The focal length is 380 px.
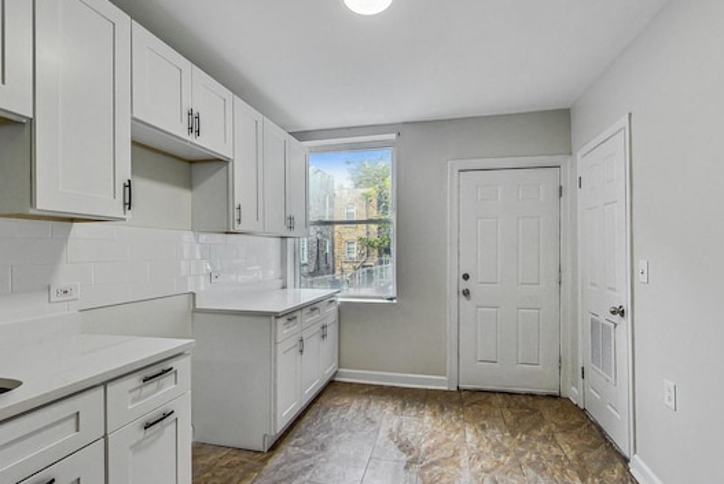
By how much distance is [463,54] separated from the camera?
240 centimetres

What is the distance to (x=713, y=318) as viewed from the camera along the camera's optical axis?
5.11 ft

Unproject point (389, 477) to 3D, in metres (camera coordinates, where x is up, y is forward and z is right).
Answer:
(-1.33, 2.09, 0.15)

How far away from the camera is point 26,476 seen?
985 mm

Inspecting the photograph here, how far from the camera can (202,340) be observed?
2.49m

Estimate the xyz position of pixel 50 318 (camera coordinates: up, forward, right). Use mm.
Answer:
(-328, 1610, -1333)

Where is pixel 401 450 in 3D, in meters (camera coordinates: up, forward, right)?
(-1.34, 2.39, 0.26)

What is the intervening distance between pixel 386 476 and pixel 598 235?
2148 millimetres

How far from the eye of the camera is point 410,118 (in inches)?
139

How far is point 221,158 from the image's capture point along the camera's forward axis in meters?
2.44

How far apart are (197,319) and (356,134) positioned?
7.35 ft

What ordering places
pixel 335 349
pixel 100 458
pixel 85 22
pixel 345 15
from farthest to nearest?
pixel 335 349 → pixel 345 15 → pixel 85 22 → pixel 100 458

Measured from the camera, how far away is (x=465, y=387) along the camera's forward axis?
344 centimetres

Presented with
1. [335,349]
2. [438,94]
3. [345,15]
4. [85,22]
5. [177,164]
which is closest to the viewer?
[85,22]

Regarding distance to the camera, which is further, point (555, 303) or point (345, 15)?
point (555, 303)

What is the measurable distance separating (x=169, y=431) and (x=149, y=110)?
1429mm

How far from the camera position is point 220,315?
2.47 metres

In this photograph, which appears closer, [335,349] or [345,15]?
[345,15]

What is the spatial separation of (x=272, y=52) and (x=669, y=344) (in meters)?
2.72

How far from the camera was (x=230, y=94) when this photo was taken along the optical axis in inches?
97.1

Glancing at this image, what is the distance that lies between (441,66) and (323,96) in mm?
965

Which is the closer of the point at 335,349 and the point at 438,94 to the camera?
the point at 438,94

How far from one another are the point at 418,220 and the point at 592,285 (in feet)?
4.94
